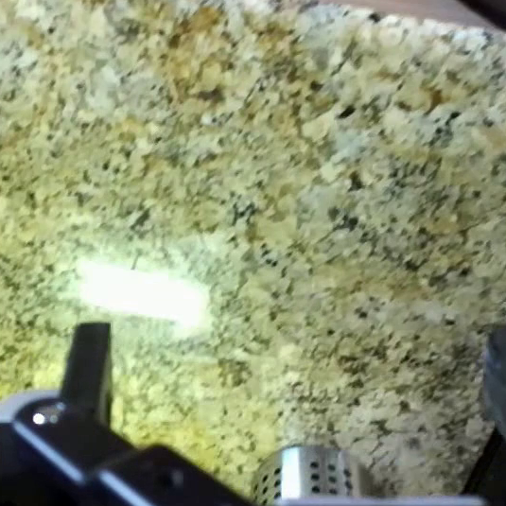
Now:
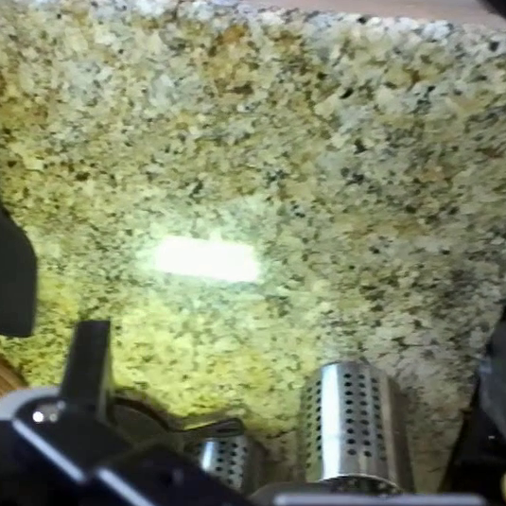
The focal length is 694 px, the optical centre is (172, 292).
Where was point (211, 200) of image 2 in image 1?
[158, 235]
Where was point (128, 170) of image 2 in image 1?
[52, 189]
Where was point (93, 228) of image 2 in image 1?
[2, 259]
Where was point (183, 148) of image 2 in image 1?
[126, 166]
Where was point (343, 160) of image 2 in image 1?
[333, 197]
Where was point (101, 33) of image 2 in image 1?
[26, 3]
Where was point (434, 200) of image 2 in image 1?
[443, 256]
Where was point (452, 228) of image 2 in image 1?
[461, 293]
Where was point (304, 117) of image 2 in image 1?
[287, 139]
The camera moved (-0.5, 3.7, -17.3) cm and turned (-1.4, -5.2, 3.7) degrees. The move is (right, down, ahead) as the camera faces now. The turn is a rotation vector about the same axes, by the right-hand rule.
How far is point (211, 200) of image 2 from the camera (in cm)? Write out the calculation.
In image 1: (158, 235)
Lens distortion: small
Without the rotation = (158, 235) rotated by (1.4, 5.2, -3.7) degrees = (217, 217)
Shift in y = 217 - 200 = 17 px
Pixels from centre = 217 - 292 = -75 px
Depth = (focal length * move down - pixels from centre * move ahead) / shift = (694 * 3.7 - (-75) * (-17.3)) / 17 = (2567.8 - 1297.5) / 17 = 1270.3 / 17 = 74.7 cm
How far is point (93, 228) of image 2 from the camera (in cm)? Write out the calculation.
In image 1: (2, 259)
Lens distortion: small
Without the rotation = (2, 259) rotated by (1.4, 5.2, -3.7) degrees = (65, 252)
Shift in x = 65 - 93 = -28 px
Pixels from centre = 65 - 172 = -107 px
Depth = (focal length * move right - pixels from centre * move ahead) / shift = (694 * (-0.5) - (-107) * (-17.3)) / (-28) = (-347 - 1851.1) / (-28) = -2198.1 / (-28) = 78.5 cm
